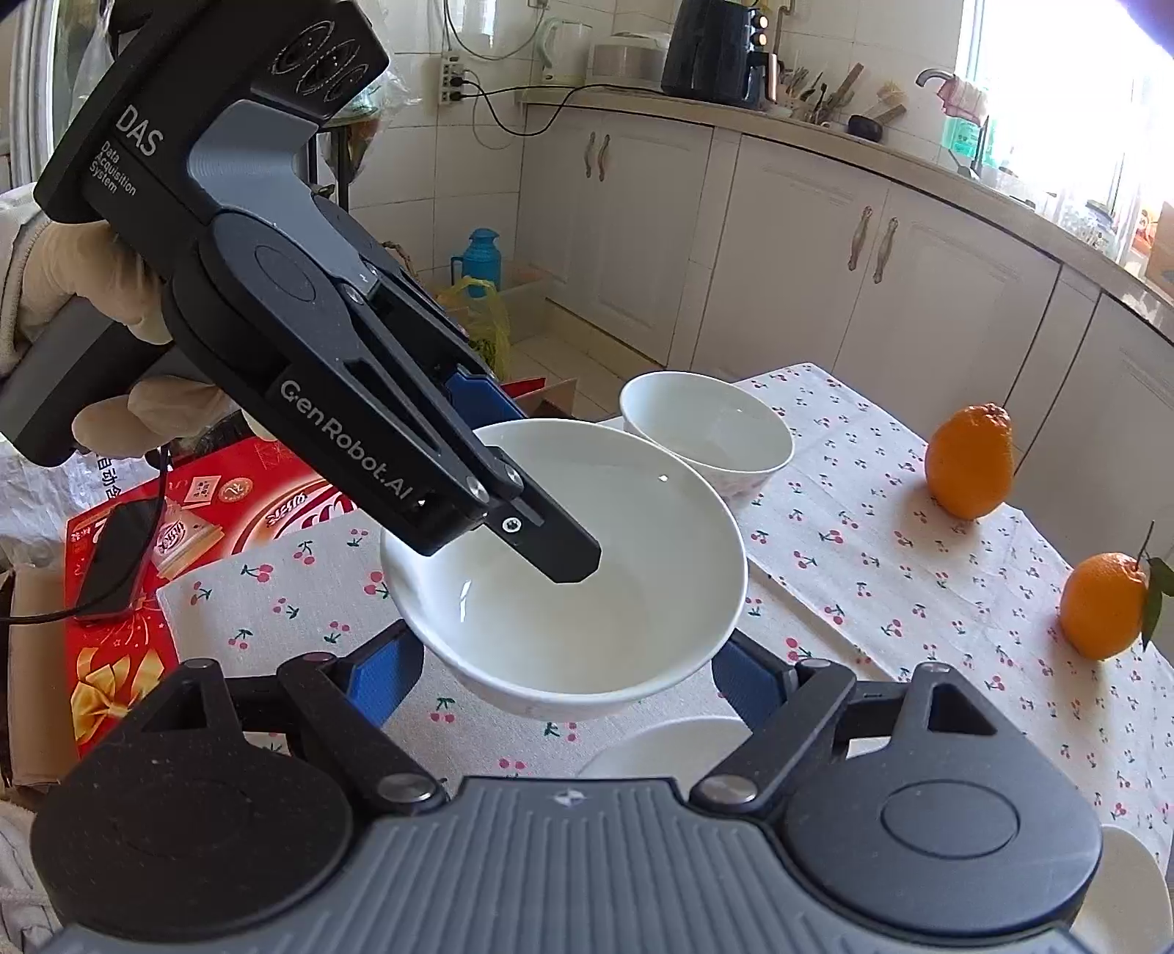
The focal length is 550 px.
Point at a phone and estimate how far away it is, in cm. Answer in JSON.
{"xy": [132, 525], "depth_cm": 43.5}
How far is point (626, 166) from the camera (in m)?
1.291
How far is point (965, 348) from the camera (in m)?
0.806
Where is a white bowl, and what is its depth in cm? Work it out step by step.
Position in the image: (719, 428)
Opposite edges: (640, 377), (775, 473)
Size in pixels = √((775 - 640)² + (473 - 377)²) = 166 px
True size ≈ 10.6 cm
Depth = focal length × true size / size in pixels = 550 × 10.6 / 166 = 35.1 cm
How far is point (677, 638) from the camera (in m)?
0.149
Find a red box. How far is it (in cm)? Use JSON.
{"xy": [230, 501], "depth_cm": 49.2}
